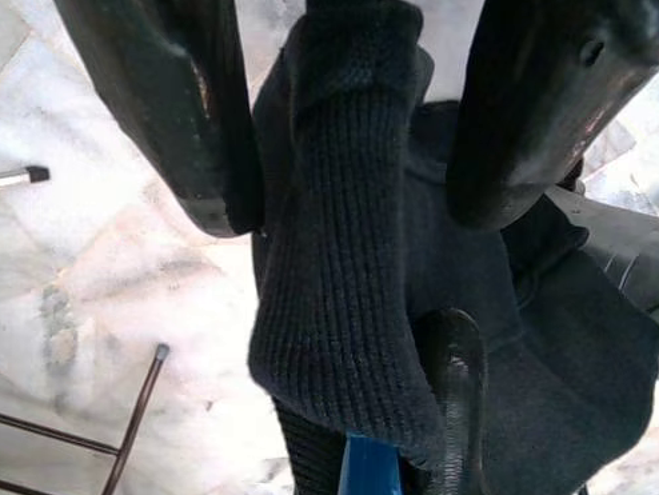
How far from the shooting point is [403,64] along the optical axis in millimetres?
84

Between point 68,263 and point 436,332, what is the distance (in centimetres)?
101.4

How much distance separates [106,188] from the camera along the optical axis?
2.972 feet

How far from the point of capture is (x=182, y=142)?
68mm

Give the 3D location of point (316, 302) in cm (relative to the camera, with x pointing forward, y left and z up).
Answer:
(7.4, 0.2, -0.8)

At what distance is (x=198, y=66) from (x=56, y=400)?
131.1 cm

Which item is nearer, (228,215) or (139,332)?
(228,215)

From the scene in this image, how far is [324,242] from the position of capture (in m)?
0.075

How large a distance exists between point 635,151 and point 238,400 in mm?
876

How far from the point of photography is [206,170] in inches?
2.91

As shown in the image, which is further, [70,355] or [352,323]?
[70,355]

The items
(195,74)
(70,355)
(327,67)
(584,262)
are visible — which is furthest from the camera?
(70,355)

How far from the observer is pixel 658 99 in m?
0.801

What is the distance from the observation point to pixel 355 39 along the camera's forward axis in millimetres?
84

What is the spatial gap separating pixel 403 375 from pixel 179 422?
1.231 m

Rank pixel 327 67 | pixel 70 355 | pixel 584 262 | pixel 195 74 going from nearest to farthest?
pixel 195 74, pixel 327 67, pixel 584 262, pixel 70 355

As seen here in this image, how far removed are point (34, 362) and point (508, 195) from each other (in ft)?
4.095

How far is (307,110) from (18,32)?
0.910m

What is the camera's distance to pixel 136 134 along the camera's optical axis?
7.2cm

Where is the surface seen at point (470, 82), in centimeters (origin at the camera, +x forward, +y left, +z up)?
(8.5, -2.2, 2.6)

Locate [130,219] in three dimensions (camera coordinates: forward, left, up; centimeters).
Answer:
(93.3, 35.2, 5.0)

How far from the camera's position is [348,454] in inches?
3.30
